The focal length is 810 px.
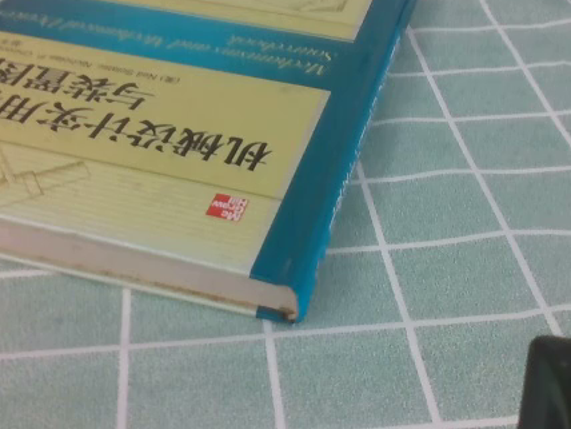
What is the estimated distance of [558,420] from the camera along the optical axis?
0.098 m

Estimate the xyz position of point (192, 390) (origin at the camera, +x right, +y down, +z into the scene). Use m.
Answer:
(-0.031, 0.058, 0.269)

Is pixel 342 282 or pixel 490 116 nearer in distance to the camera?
pixel 342 282

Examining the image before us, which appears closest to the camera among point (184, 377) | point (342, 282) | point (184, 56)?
point (184, 377)

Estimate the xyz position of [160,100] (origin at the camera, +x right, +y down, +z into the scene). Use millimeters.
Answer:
(-55, -50, 359)

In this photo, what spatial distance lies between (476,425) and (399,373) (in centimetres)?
3.0

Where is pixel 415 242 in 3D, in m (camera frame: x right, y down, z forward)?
(0.052, 0.011, 0.322)

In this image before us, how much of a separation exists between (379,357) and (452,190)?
0.099m

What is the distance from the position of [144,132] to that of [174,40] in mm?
77

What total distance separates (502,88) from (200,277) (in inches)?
7.92

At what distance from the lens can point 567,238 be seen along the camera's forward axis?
1.060 ft

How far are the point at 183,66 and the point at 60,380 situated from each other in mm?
167

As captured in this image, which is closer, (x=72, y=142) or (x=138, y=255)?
(x=138, y=255)

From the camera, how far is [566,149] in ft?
1.210

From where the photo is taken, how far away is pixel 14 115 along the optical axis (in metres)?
0.350

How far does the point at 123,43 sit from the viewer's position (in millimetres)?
396

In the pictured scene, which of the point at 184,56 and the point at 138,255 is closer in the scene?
the point at 138,255

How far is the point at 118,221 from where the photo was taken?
29.9 cm

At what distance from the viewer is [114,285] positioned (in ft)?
1.001

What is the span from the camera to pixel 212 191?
31.2cm

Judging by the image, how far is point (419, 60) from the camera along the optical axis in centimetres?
42.9

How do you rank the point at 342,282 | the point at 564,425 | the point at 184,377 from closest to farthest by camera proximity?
the point at 564,425
the point at 184,377
the point at 342,282

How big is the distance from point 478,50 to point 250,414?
10.23 inches
